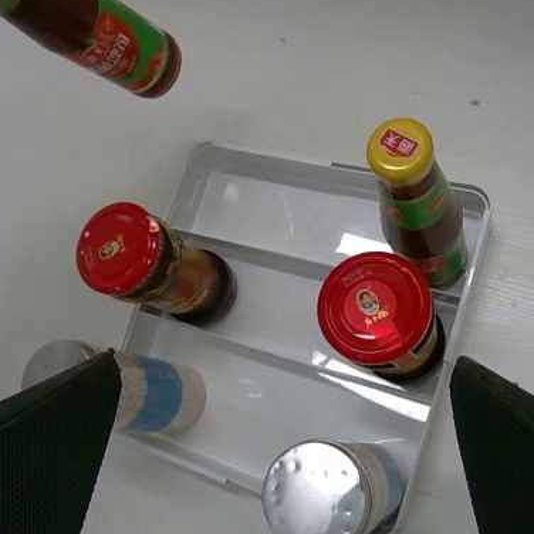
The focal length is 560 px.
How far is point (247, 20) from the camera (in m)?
0.58
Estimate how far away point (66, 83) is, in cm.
64.1
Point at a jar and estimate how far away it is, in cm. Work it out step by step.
Location: (134, 260)
Opposite edges: (145, 302), (171, 227)
Span in pixels = √((171 - 145)² + (302 - 227)²) = 79 px
Actual span ≈ 5.7 cm
Depth = focal length × actual span / span in pixels = 560 × 5.7 / 79 = 40.4 cm
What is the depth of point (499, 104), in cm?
47.0
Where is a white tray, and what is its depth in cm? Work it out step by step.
Location: (283, 218)
Opposite edges: (254, 493), (336, 165)
Span in pixels = √((336 - 254)² + (493 - 165)²) = 338 px
Actual span ≈ 27.8 cm
Depth = focal length × actual span / span in pixels = 560 × 27.8 / 338 = 46.1 cm
